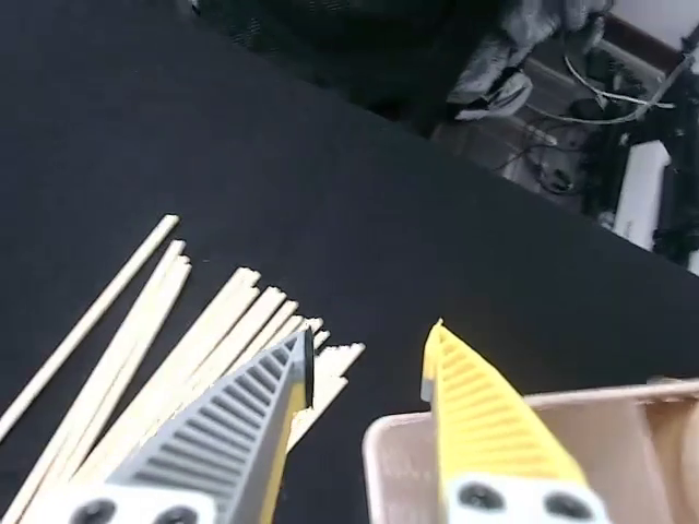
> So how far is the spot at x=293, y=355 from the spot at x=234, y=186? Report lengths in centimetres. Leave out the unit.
23.2
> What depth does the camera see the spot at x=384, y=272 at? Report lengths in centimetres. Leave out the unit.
33.3
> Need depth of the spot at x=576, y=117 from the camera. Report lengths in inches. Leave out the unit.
59.5
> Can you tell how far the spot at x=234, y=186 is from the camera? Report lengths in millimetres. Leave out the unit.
333
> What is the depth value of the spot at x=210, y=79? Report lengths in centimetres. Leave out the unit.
35.8
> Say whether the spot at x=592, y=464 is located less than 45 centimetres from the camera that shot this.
Yes.
